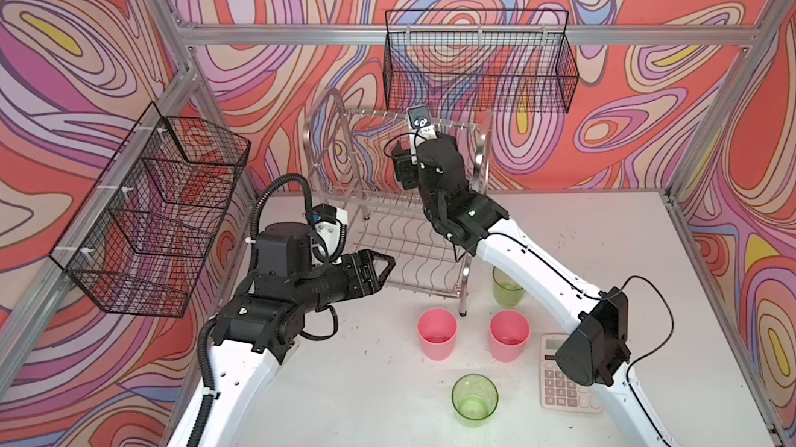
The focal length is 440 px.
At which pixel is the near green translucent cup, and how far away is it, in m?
(475, 395), 0.860 m
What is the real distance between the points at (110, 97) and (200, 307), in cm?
47.8
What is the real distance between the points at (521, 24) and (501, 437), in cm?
83.6
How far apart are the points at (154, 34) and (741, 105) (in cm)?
126.6
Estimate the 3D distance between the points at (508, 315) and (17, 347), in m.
0.739
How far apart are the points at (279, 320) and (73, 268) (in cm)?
35.7
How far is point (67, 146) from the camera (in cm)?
65.7
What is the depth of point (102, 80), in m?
0.731
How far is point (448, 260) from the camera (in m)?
1.027
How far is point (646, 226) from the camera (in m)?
1.176
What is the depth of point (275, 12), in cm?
90.7
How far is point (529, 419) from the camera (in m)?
0.849
